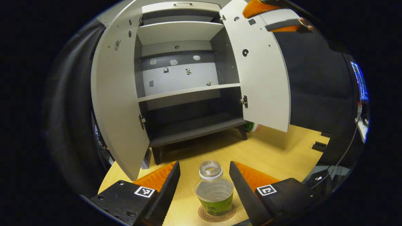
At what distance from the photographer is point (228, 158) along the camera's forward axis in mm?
432

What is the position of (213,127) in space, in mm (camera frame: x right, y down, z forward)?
(62, 80, 522)

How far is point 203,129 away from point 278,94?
37.6cm

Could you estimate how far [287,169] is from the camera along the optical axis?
266 mm

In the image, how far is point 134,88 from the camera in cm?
36.7

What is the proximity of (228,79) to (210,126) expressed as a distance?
13.17 inches

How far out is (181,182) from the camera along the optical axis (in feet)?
1.078

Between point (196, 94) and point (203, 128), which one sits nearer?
point (203, 128)

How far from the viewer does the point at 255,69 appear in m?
0.374

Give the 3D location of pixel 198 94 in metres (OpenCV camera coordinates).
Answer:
(-0.017, -0.136, 0.718)

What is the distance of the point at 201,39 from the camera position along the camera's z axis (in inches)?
25.14

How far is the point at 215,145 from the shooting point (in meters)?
0.555

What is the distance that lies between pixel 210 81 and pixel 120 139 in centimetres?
67.0

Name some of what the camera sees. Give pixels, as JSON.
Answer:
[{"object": "round brown coaster", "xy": [216, 219]}]

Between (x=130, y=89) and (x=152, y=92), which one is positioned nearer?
(x=130, y=89)

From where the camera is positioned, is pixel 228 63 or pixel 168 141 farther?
pixel 228 63

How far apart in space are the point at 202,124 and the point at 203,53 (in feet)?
1.813

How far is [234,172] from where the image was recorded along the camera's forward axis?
119 millimetres
